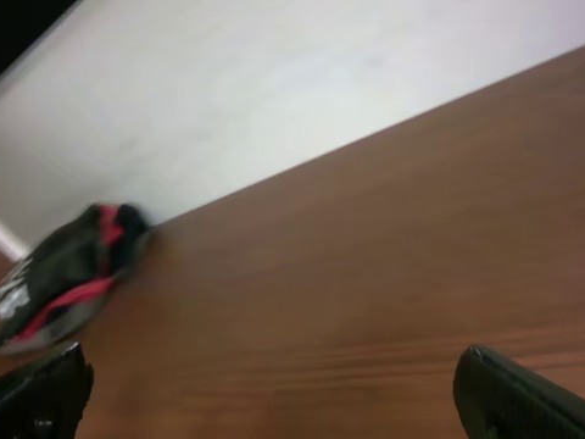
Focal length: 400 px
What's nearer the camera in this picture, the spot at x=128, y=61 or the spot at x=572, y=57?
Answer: spot at x=572, y=57
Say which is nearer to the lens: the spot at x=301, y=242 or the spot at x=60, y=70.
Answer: spot at x=301, y=242
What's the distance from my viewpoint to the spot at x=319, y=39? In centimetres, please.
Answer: 55.1
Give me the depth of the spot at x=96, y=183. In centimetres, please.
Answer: 79.8
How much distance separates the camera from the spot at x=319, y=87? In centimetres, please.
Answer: 59.1
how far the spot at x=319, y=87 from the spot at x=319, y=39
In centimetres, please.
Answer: 6.7
